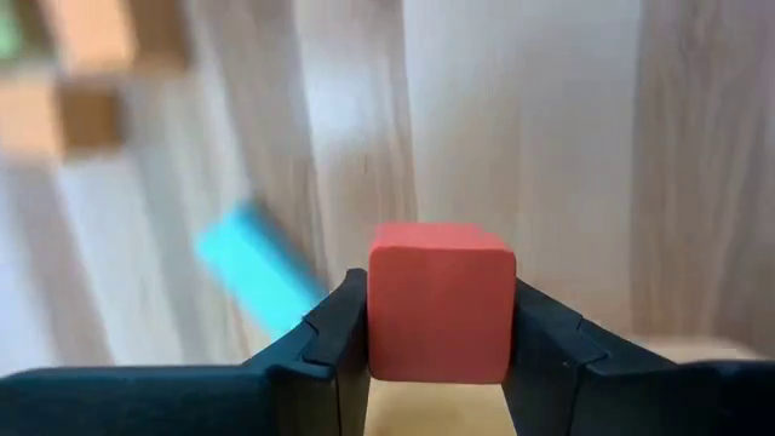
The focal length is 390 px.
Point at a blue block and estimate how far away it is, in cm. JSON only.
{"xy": [257, 267], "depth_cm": 17.5}
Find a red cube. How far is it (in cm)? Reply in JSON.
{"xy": [438, 300], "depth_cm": 7.6}
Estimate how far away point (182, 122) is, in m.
0.175
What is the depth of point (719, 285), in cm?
17.1
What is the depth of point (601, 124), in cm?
15.6
